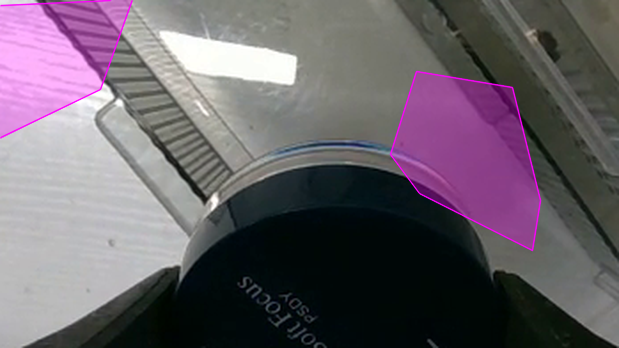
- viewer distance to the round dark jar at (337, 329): 5.0 in
